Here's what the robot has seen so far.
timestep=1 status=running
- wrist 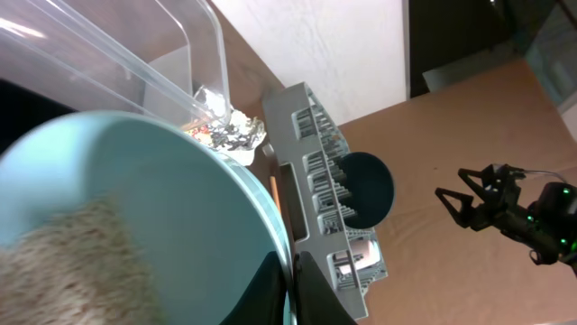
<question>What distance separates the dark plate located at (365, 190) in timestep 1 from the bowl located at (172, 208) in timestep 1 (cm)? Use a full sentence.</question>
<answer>The 3D distance between the dark plate located at (365, 190) in timestep 1 and the bowl located at (172, 208) in timestep 1 comes to 68.0 cm.</answer>
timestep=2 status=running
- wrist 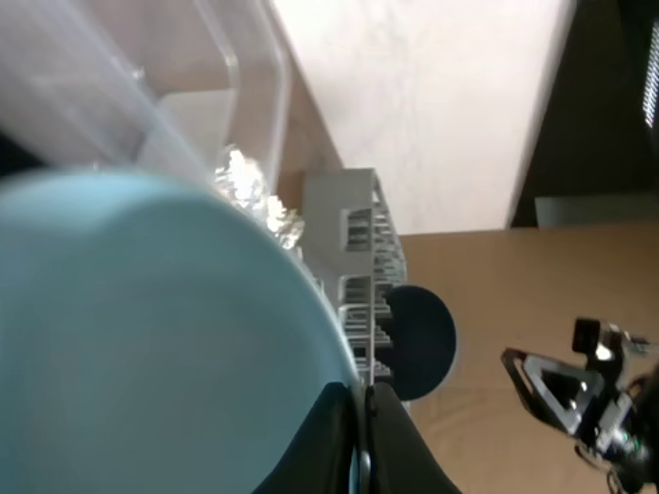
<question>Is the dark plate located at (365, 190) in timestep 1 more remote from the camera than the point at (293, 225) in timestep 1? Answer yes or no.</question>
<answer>yes</answer>
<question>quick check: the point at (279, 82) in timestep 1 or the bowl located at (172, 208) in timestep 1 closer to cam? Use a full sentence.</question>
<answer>The point at (279, 82) in timestep 1 and the bowl located at (172, 208) in timestep 1 differ in depth, and the closer of them is the bowl located at (172, 208) in timestep 1.</answer>
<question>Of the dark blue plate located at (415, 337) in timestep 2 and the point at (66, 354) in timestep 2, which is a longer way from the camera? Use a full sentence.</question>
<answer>Comparing the dark blue plate located at (415, 337) in timestep 2 with the point at (66, 354) in timestep 2, the object at greater depth is the dark blue plate located at (415, 337) in timestep 2.</answer>
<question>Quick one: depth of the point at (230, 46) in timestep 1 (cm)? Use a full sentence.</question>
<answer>From the lens, the point at (230, 46) in timestep 1 is about 57.2 cm away.</answer>
